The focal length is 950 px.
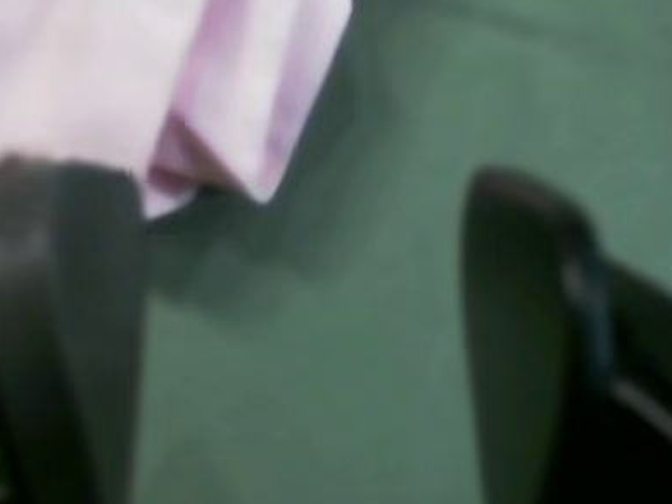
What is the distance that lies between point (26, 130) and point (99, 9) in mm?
27

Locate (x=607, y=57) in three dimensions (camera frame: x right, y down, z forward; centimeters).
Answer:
(5.2, -3.7, 18.9)

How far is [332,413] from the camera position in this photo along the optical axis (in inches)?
7.14

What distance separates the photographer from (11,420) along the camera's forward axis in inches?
3.13

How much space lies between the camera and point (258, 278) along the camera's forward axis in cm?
18.2

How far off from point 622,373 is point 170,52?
0.401ft

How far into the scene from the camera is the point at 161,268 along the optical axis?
18.1cm

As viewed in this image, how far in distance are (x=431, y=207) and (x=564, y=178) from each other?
27mm

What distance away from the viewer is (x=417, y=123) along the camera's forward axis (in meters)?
0.19

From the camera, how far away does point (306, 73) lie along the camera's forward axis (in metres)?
0.18

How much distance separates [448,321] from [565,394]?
0.10 meters

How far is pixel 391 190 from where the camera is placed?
185 mm

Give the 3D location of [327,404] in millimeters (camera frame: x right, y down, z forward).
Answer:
(-2, 30, 181)

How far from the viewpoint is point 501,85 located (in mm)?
188

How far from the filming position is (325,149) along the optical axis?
0.606ft

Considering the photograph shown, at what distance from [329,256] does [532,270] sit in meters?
0.10

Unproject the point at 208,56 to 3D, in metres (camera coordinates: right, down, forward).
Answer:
(-0.024, -0.037, 0.180)

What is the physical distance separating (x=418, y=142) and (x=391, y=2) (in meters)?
0.03
